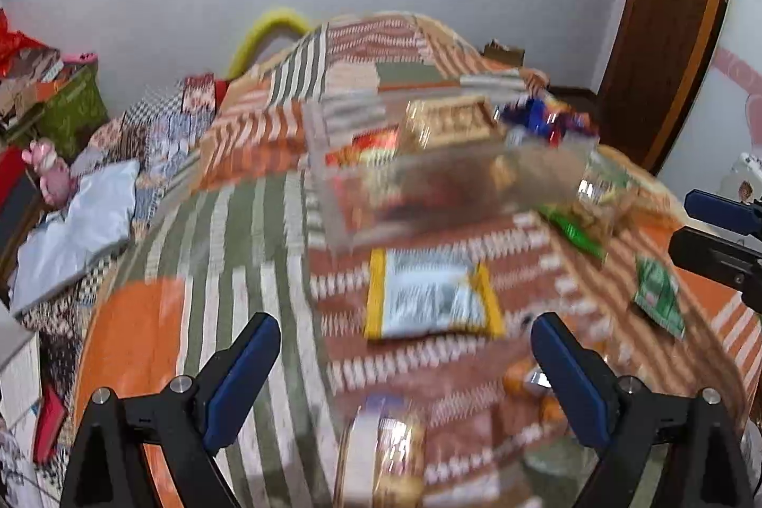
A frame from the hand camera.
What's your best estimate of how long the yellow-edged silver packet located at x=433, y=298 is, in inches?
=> 3.4 inches
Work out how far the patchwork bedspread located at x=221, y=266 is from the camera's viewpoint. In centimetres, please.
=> 22.8 centimetres
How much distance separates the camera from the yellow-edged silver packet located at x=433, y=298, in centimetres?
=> 19.6 centimetres
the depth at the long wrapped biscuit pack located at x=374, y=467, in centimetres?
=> 12.6 centimetres
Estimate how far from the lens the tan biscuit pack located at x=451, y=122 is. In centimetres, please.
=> 22.0 centimetres
